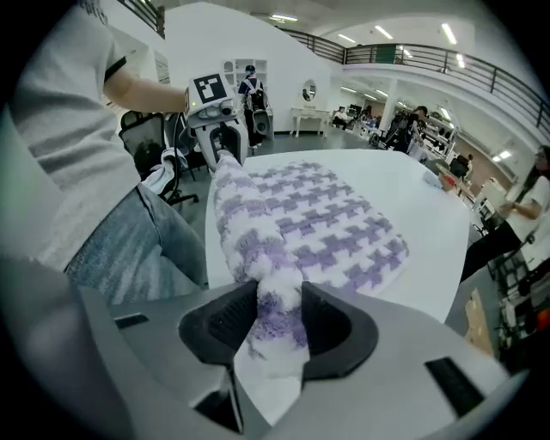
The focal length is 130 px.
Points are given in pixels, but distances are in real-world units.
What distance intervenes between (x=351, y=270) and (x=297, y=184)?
0.711 feet

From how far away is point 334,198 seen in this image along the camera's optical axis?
269 mm

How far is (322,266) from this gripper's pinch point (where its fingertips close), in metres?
0.100

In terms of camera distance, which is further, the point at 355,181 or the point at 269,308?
the point at 355,181

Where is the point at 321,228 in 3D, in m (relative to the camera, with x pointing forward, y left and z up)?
(0.217, -0.080, -0.011)

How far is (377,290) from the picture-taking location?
0.478ft

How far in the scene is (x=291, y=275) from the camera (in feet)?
0.343

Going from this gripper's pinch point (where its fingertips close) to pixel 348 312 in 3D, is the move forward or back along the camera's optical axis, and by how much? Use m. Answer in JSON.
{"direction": "back", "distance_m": 0.054}

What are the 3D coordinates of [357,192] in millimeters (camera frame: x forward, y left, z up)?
(291, -207, 75)

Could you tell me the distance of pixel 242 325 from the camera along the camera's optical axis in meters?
0.080

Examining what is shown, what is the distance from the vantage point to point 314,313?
7.8cm

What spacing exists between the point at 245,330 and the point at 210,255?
13.2 cm

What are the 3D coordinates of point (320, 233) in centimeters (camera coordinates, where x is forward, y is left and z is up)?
(21.0, -7.6, -1.9)

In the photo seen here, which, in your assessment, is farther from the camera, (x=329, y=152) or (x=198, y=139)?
(x=329, y=152)

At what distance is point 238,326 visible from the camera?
0.247ft

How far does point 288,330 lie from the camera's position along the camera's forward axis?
0.304 feet

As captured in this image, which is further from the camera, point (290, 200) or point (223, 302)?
point (290, 200)

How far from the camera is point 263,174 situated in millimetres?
334

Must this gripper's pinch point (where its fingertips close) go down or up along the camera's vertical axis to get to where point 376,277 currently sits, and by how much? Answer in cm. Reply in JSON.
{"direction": "down", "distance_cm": 3.0}

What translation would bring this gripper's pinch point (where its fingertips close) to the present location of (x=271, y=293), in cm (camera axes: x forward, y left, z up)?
(-1.0, -0.4, -0.4)

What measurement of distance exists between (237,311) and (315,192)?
0.879 ft

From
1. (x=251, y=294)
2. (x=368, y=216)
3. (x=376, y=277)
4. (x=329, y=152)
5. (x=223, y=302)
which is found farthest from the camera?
(x=329, y=152)

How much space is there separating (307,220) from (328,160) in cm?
30.5

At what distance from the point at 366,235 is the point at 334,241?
0.069 metres

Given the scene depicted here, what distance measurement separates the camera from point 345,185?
30.7 cm

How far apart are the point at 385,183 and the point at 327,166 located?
0.196 meters

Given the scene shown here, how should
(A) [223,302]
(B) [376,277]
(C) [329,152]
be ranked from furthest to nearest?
(C) [329,152] → (B) [376,277] → (A) [223,302]
